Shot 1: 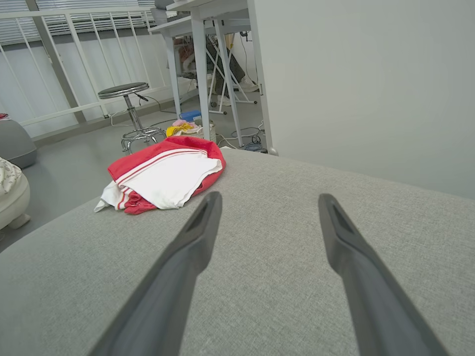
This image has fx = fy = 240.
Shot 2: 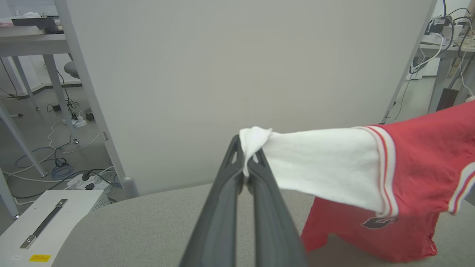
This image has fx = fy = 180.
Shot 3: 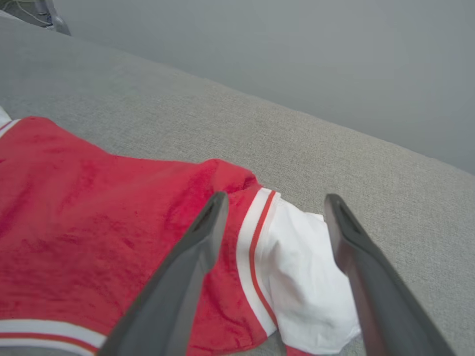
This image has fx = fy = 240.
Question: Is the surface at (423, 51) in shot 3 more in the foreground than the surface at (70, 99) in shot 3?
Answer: No.

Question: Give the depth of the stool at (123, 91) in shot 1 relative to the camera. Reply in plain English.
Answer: Estimated at 164.9 cm.

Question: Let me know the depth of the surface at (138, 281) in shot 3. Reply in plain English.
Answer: About 16.6 cm.

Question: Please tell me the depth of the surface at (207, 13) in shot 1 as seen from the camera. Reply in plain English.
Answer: 103.1 cm or so.

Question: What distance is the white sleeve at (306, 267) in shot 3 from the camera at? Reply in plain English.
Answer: 15.1 cm from the camera.

